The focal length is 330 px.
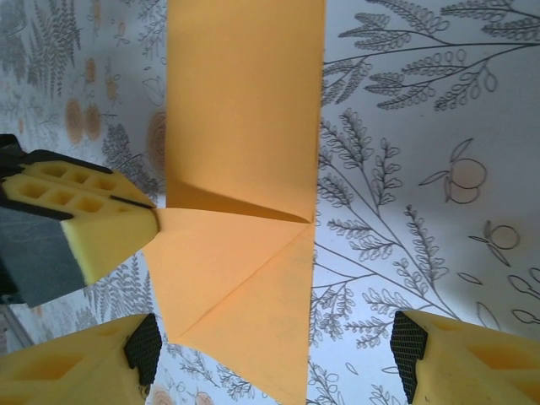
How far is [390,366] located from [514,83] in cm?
10.0

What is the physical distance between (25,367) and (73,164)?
12.8cm

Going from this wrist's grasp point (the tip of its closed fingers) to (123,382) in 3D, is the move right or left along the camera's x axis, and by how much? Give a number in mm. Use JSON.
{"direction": "left", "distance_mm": 34}

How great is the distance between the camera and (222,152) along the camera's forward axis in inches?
6.47

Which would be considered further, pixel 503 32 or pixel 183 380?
pixel 183 380

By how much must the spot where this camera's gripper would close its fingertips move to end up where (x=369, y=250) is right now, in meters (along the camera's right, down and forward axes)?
(0.034, -0.018, 0.026)

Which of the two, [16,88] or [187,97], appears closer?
[187,97]

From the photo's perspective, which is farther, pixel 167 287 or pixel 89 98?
pixel 89 98

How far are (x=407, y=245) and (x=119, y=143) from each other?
0.209m

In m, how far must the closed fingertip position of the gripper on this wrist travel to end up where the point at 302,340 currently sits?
0.059

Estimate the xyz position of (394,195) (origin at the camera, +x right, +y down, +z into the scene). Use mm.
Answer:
(41, -2, 111)

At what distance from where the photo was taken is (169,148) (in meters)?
0.195

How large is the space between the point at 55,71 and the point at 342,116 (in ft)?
1.013

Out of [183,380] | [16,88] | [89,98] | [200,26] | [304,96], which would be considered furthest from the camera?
[16,88]

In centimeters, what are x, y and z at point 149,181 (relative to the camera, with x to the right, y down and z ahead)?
(-8.0, -1.3, 21.4)

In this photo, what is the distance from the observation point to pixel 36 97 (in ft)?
1.149

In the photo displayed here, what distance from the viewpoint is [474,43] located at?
92mm

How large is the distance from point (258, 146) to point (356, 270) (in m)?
0.068

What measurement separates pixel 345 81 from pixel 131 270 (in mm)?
208

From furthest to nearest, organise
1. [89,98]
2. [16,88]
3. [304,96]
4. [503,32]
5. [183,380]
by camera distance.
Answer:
[16,88]
[89,98]
[183,380]
[304,96]
[503,32]

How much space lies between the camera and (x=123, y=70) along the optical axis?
22.1 centimetres

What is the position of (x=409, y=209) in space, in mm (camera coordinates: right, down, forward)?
(45, 2, 109)

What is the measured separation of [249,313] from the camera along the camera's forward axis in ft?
0.542

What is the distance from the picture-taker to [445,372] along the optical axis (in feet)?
0.222

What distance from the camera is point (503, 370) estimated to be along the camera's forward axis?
60mm

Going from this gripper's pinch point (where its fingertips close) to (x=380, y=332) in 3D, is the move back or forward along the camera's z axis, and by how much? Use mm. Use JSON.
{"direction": "forward", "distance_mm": 27}

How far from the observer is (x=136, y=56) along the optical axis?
8.22 inches
